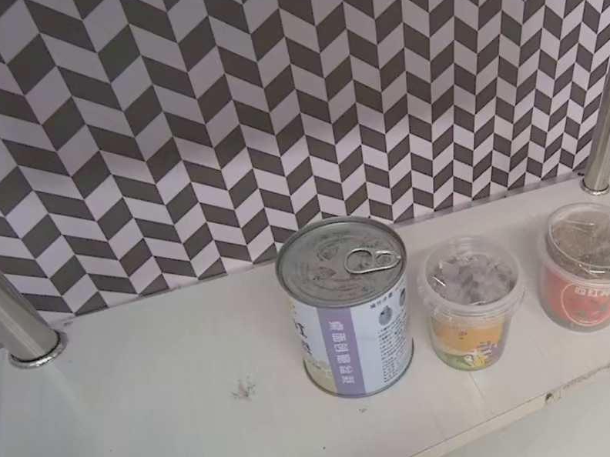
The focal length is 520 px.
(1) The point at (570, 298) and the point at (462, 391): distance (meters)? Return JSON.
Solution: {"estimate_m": 0.098}
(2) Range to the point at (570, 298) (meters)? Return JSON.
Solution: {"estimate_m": 0.325}
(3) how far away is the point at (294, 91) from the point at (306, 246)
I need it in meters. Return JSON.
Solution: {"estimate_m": 0.190}
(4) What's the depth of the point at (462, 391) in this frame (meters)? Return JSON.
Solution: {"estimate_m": 0.326}
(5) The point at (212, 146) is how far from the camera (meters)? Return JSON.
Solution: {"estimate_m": 0.490}
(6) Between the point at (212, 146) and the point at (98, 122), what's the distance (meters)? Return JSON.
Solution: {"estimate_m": 0.076}
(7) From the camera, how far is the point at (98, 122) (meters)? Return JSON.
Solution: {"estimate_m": 0.465}
